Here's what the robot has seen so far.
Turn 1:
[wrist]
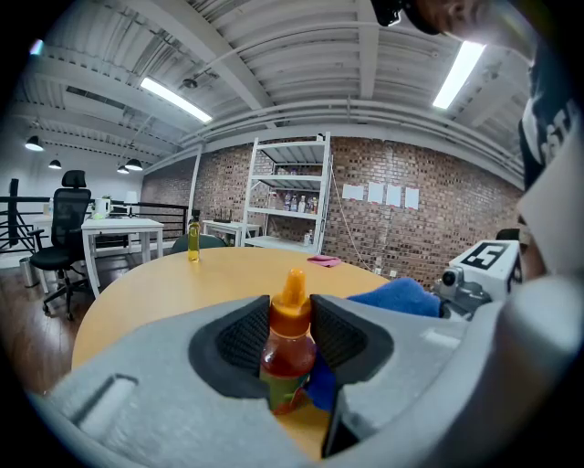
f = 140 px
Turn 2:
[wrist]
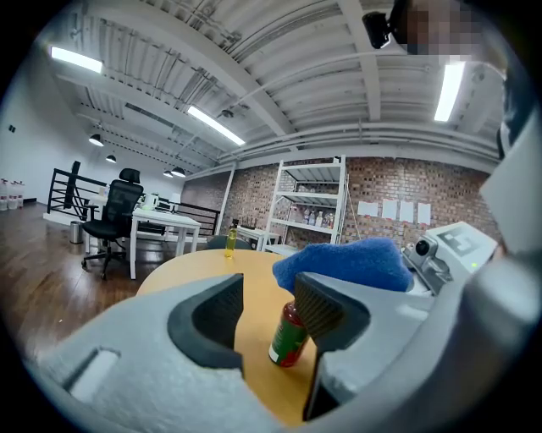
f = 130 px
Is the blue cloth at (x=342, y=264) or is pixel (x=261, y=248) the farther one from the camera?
pixel (x=261, y=248)

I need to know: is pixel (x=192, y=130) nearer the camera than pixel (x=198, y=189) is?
yes

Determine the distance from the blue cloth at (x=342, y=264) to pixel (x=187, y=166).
6.18m

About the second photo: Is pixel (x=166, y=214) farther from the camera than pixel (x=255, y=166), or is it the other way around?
pixel (x=255, y=166)

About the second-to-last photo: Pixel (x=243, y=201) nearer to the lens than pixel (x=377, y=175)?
no

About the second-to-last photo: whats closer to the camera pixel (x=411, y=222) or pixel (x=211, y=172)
pixel (x=411, y=222)

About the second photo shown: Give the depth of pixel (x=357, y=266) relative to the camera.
0.08m

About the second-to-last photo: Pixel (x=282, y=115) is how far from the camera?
1.81m

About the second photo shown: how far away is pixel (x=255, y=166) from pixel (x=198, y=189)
3.31m

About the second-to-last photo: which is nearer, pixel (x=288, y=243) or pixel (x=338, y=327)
pixel (x=338, y=327)

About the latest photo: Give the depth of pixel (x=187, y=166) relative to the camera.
4.71m

